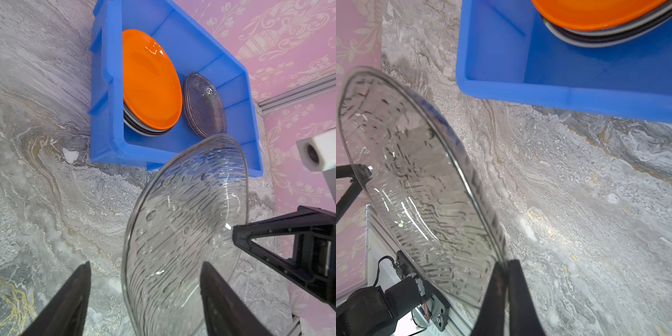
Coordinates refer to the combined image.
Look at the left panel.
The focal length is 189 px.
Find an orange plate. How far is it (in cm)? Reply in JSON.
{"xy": [150, 79], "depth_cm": 31.5}
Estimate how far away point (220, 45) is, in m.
0.37
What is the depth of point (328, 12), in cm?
43.6
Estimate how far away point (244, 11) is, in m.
0.43
